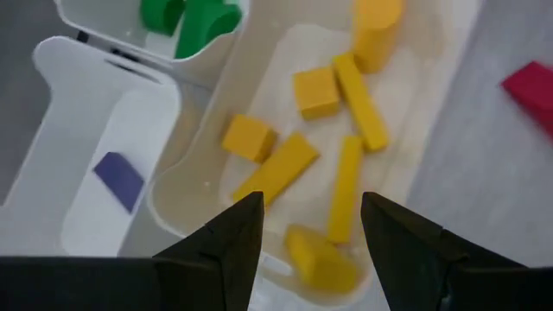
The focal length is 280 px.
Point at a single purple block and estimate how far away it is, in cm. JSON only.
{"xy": [118, 180], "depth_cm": 25.2}
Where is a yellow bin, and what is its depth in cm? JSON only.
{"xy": [259, 86], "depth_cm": 24.7}
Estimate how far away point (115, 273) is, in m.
0.036
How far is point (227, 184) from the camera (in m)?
0.241
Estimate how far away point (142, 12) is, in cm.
26.5
